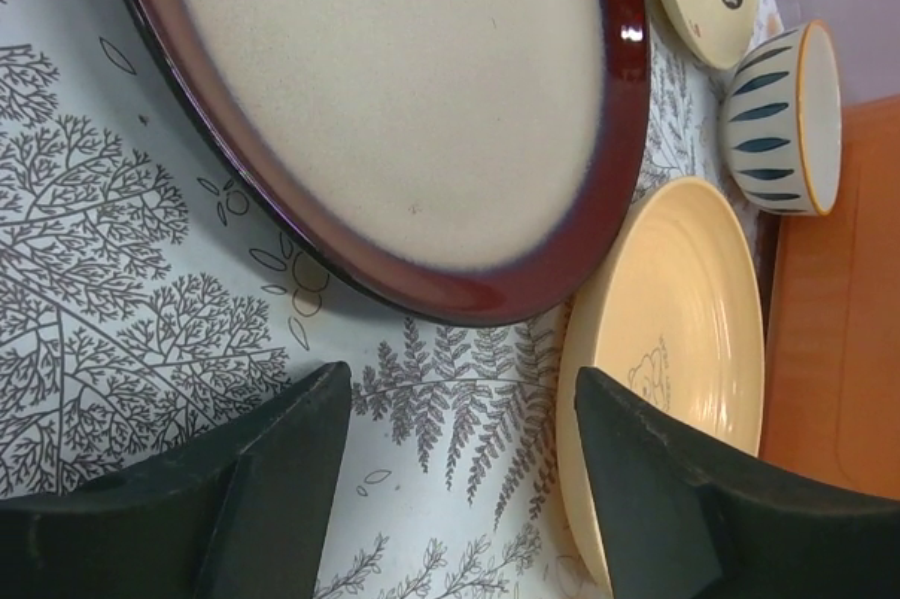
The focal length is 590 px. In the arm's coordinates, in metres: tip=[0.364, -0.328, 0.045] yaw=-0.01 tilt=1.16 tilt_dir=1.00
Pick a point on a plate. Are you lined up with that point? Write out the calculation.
Plate: at (666, 316)
Going straight down, the gripper lands at: (389, 374)
Error right in the picture ~ 0.176 m
Error up in the picture ~ 0.017 m
Picture right, in the arm's axes = (cos(yaw), sin(yaw)) = (cos(-0.01), sin(-0.01)) = (1.000, -0.010)
Picture up, in the arm's axes = (-sin(yaw), cos(yaw)) = (0.010, 1.000)
Move = error right * picture right + error up * picture up = 0.176 * (1.000, -0.010) + 0.017 * (0.010, 1.000) = (0.176, 0.015) m
Goal = tip + move = (0.364, -0.328) + (0.176, 0.015) = (0.540, -0.313) m
Distance to move = sqrt(0.176**2 + 0.015**2) = 0.177 m
Lined up (within 0.02 m)? 0.177 >= 0.02, so no
